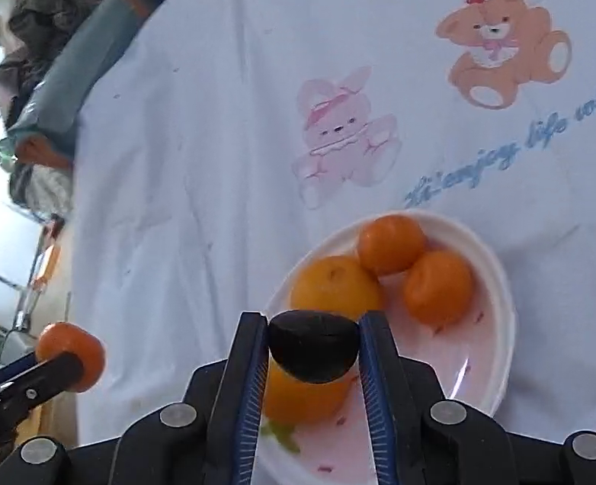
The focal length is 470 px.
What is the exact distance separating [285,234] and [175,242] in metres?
0.142

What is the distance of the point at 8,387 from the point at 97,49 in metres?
0.675

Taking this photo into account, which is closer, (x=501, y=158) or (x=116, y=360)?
(x=501, y=158)

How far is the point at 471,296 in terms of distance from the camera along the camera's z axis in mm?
262

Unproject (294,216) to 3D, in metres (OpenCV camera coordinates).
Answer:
(-0.003, -0.022, 0.413)

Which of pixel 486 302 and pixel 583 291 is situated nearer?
pixel 583 291

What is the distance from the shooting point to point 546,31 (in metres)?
0.303

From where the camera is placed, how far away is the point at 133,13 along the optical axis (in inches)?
32.39

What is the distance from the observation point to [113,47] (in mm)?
731

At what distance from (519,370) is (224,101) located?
17.98 inches

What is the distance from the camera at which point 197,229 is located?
18.90 inches

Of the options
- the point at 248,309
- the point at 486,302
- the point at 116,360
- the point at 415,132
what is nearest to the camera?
the point at 486,302

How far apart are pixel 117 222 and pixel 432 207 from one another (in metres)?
0.403

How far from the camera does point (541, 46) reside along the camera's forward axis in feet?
0.991

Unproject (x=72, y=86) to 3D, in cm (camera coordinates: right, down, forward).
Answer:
(-34.0, -22.6, 61.5)

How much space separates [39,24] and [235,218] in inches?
27.37

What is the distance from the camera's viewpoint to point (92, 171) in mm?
575

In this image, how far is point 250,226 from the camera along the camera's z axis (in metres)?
0.437

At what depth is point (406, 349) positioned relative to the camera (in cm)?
29.3

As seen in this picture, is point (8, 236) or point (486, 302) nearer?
point (486, 302)

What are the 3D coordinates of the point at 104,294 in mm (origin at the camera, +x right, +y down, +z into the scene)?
(-231, 65, 529)

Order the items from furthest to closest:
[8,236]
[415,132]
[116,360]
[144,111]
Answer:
[8,236] → [144,111] → [116,360] → [415,132]
